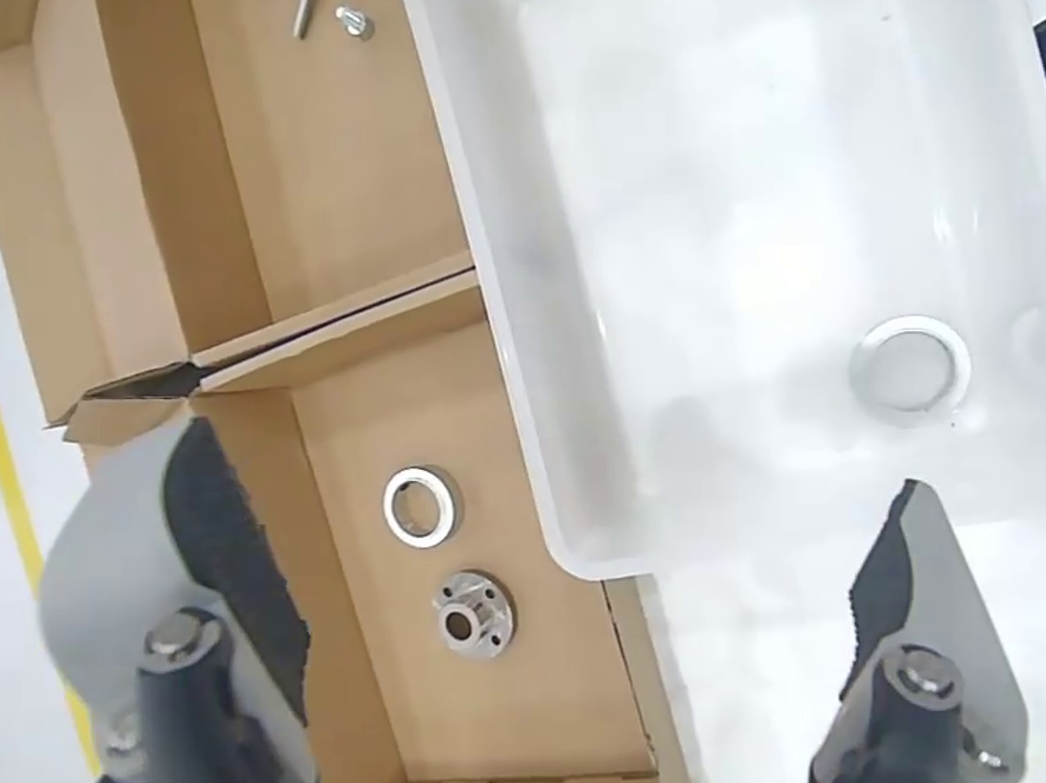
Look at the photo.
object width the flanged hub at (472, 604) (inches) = 1.9
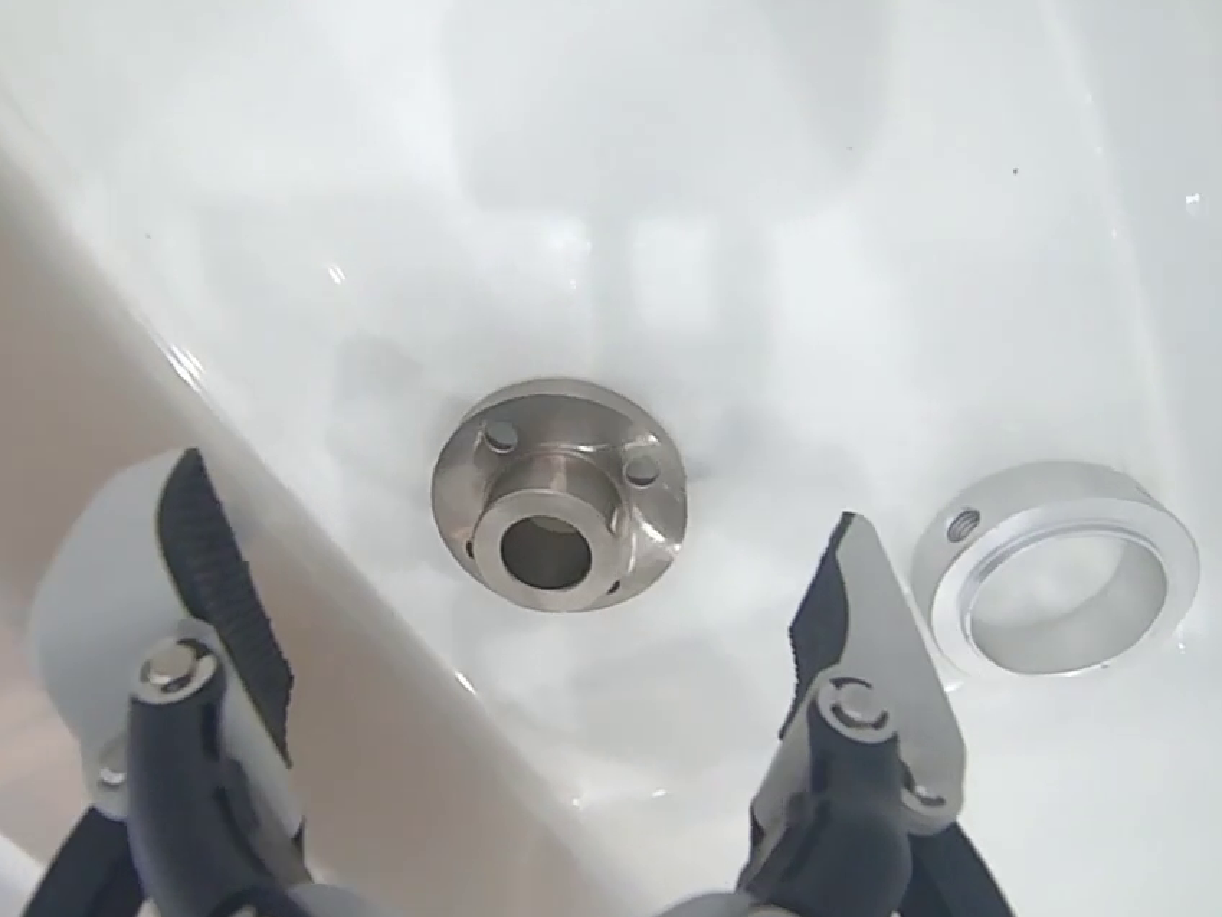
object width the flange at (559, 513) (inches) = 2.0
